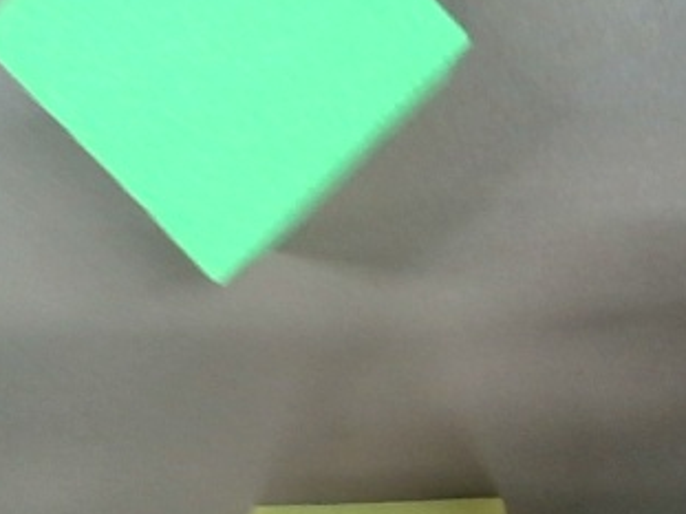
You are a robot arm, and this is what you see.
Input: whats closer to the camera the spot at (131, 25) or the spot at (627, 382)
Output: the spot at (131, 25)
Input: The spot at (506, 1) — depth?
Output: around 19.6 centimetres
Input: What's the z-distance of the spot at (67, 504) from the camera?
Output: around 21.6 centimetres
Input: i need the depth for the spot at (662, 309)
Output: around 20.1 centimetres
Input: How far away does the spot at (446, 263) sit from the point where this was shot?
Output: around 20.3 centimetres
